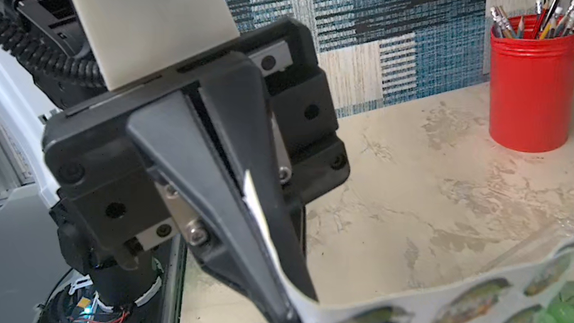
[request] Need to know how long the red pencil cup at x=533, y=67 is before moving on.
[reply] roughly 6.0 in
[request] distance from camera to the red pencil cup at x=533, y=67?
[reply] roughly 21.4 in
